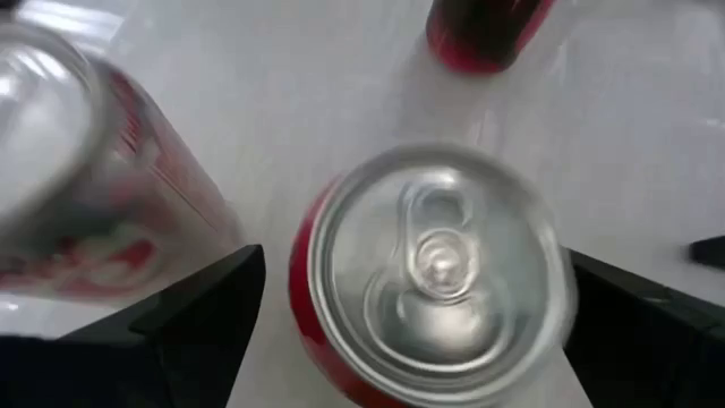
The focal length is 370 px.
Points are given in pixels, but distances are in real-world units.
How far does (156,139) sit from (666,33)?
358 mm

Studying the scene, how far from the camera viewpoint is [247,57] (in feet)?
0.788

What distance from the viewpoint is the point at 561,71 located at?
0.841 ft

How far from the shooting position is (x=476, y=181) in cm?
8.1

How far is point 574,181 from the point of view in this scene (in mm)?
227

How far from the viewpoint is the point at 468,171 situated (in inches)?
3.19

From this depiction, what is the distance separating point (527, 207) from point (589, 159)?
191mm

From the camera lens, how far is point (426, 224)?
7.8cm

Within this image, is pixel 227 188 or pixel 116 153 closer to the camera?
pixel 116 153

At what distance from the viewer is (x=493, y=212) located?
0.080 meters

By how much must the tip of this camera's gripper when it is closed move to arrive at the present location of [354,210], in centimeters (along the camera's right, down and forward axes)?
(-1.2, -1.7, -3.1)

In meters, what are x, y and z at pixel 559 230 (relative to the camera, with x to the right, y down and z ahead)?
(0.116, 0.016, 0.215)

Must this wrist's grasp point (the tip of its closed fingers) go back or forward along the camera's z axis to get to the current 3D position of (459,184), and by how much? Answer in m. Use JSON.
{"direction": "back", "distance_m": 0.029}

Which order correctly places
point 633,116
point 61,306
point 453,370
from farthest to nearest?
point 633,116 > point 61,306 > point 453,370

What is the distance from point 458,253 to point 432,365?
0.023m

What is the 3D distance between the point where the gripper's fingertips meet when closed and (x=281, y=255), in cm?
10.3

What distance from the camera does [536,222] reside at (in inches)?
3.12

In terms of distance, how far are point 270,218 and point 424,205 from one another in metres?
0.141

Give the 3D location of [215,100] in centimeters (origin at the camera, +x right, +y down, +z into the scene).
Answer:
(-9.0, -6.4, 22.7)

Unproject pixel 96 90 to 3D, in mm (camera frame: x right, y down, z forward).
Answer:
(-61, -26, 84)

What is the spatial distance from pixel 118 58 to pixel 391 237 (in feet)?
0.806

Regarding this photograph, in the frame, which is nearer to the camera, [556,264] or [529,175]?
[556,264]

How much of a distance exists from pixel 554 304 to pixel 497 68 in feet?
0.651

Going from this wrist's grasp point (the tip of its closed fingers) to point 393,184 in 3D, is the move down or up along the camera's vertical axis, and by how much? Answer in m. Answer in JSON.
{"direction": "up", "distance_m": 0.023}

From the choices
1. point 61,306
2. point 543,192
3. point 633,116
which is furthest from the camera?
point 633,116

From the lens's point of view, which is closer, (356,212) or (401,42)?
(356,212)

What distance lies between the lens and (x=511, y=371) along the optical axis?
70mm
